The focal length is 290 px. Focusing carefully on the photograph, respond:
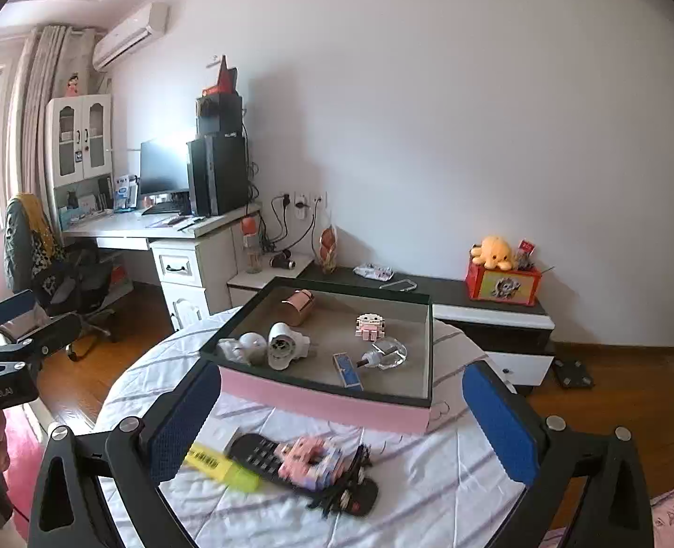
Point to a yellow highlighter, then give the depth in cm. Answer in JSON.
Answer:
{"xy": [218, 466], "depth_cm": 21.6}

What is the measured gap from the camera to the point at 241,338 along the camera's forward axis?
1.183ft

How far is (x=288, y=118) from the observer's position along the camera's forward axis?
4.174ft

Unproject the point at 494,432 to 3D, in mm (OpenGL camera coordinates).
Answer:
(52, -51, -74)

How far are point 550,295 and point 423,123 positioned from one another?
1.086 meters

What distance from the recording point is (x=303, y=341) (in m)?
0.380

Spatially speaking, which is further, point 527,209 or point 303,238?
point 303,238

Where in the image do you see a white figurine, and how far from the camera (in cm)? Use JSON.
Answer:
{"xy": [248, 346], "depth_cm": 34.7}

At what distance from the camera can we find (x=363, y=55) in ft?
3.511

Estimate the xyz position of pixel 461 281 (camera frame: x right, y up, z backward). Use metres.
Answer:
(0.608, -0.032, -1.327)

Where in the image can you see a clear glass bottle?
(387, 353)

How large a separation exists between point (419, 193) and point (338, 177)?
1.253ft

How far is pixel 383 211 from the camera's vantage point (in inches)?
52.34

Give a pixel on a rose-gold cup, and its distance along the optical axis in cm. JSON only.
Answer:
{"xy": [298, 306], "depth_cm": 45.2}

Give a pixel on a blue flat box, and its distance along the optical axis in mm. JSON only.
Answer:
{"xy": [346, 370], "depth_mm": 346}

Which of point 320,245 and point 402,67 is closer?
point 402,67

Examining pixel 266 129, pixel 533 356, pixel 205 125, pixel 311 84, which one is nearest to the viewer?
pixel 533 356

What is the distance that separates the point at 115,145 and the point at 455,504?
263.9cm

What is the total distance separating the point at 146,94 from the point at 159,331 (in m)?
1.631

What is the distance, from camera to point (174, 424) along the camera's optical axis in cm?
6.7

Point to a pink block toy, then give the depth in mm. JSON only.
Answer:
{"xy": [307, 461], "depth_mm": 215}

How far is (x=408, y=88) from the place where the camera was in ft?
3.563

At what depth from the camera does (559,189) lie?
104.3cm
